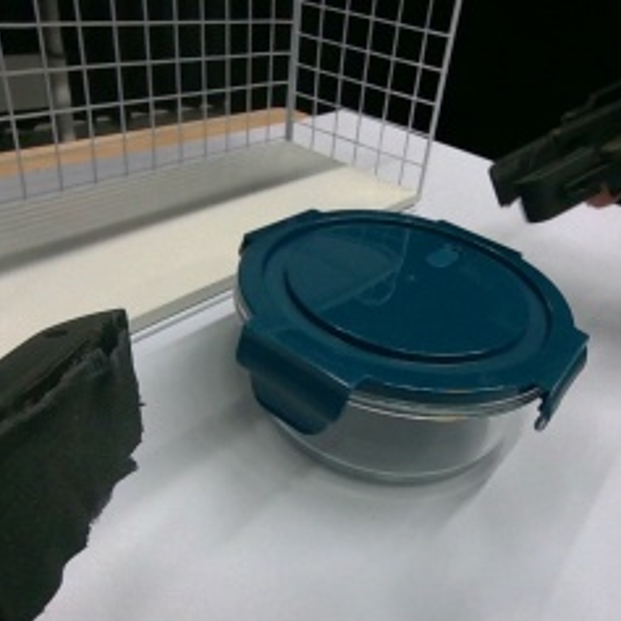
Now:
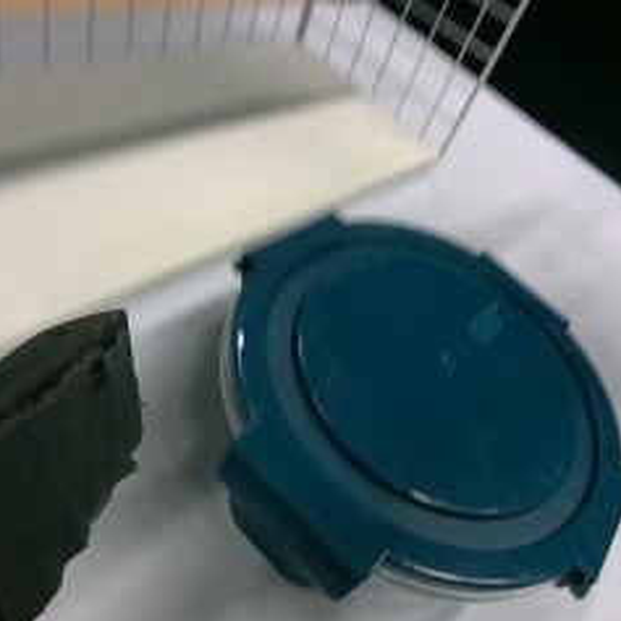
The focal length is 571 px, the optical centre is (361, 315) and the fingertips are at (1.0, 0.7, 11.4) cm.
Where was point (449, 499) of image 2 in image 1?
[418, 347]
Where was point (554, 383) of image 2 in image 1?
[506, 284]
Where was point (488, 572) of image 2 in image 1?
[456, 385]
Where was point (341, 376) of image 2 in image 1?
[324, 290]
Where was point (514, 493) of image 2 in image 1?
[477, 344]
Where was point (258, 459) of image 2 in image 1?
[260, 334]
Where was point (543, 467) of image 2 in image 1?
[502, 329]
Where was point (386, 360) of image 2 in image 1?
[360, 280]
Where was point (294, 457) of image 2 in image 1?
[290, 332]
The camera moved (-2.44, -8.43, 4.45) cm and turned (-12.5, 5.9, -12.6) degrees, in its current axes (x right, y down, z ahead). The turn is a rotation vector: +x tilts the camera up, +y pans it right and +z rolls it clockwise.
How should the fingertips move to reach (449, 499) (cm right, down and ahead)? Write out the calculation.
In image 1: (418, 347)
Lens distortion: small
Corrected for the turn = (418, 347) rotated by (12.5, -5.9, 12.6) degrees = (365, 228)
Shift in y = 228 - 499 = -271 px
Pixels from centre = 228 - 315 = -87 px
Depth = (focal length × move down - pixels from centre × move ahead) / shift = (571 × (-8.43) - (-87) × 4.45) / (-271) = (-4813.53 - (-387.15)) / (-271) = -4426.38 / (-271) = 16.3 cm
Right of the camera = (x - centre x) × depth / focal length = (449 - 361) × 16.3 / 571 = 2.5 cm
Down from the camera = (y - centre y) × depth / focal length = (499 - 315) × 16.3 / 571 = 5.3 cm
From the fingertips = (right, down, depth) - fingertips = (2.5, 5.3, 16.3) - (1.0, 0.7, 11.4) = (1.5, 4.6, 4.9) cm
Would the fingertips close on that exact spot? no
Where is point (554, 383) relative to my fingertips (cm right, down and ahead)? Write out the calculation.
In image 1: (506, 284)
Lens distortion: small
Corrected for the turn = (506, 284) rotated by (12.5, -5.9, 12.6) degrees = (465, 185)
Shift in y = 185 - 383 = -198 px
Pixels from centre = 185 - 315 = -130 px
Depth = (focal length × move down - pixels from centre × move ahead) / shift = (571 × (-8.43) - (-130) × 4.45) / (-198) = (-4813.53 - (-578.5)) / (-198) = -4235.03 / (-198) = 21.4 cm
Right of the camera = (x - centre x) × depth / focal length = (554 - 361) × 21.4 / 571 = 7.2 cm
Down from the camera = (y - centre y) × depth / focal length = (383 - 315) × 21.4 / 571 = 2.5 cm
From the fingertips = (right, down, depth) - fingertips = (7.2, 2.5, 21.4) - (1.0, 0.7, 11.4) = (6.2, 1.8, 10.0) cm
Would the fingertips close on that exact spot? no
